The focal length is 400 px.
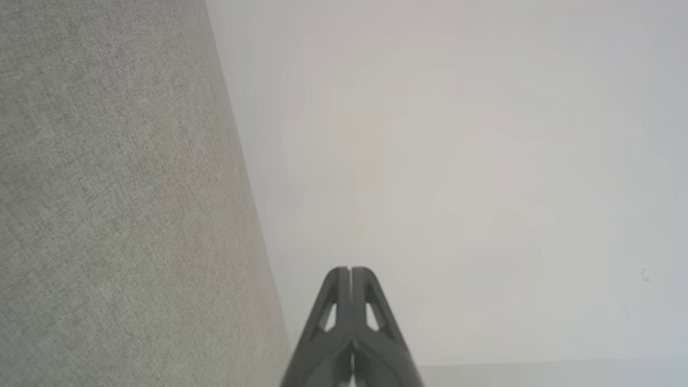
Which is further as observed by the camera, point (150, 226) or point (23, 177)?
point (150, 226)

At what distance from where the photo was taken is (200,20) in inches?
13.82

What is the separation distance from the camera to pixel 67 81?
18.5cm

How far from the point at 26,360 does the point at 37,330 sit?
0.038 feet

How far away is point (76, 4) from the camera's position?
0.19 m

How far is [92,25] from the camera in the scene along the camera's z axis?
0.674 ft

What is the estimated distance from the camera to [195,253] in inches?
11.19

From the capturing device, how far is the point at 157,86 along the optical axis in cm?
25.8

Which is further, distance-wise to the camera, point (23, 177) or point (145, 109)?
point (145, 109)

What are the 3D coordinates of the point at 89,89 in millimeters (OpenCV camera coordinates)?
(-125, -51, 197)

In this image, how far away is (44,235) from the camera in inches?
6.43

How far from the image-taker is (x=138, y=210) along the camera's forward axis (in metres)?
0.23

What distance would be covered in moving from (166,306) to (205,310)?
0.06 m

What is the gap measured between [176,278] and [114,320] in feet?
0.20

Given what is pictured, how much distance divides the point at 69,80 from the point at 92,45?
2.8 centimetres

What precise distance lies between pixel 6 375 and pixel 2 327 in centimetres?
1.8

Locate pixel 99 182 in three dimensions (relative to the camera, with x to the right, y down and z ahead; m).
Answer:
(-0.121, -0.006, 0.197)

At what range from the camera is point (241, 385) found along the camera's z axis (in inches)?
13.91

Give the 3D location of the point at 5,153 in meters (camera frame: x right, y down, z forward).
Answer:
(-0.129, -0.015, 0.150)
